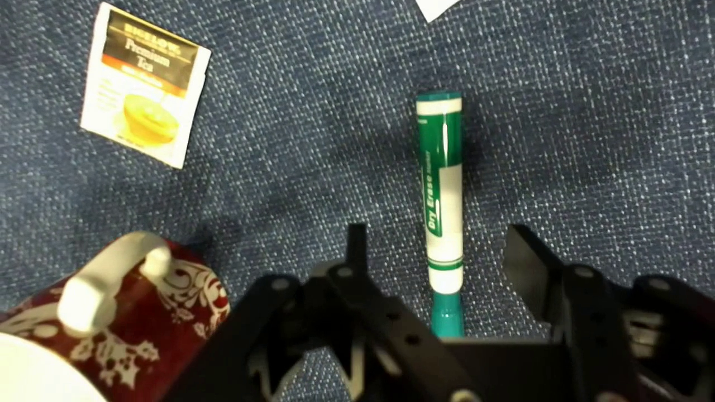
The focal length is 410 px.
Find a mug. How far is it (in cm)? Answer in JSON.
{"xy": [103, 338], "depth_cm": 16.5}
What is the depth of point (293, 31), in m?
0.184
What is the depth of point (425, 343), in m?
0.087
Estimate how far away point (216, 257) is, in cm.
23.1
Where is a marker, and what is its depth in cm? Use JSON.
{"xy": [438, 104], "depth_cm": 17.1}
